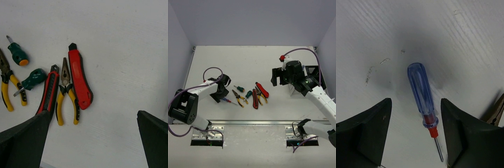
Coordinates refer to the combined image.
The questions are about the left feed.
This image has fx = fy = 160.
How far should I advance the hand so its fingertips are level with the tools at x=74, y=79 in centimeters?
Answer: Estimated 17.6 cm.
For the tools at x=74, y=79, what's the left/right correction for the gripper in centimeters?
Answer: It's 4.1 cm to the left.
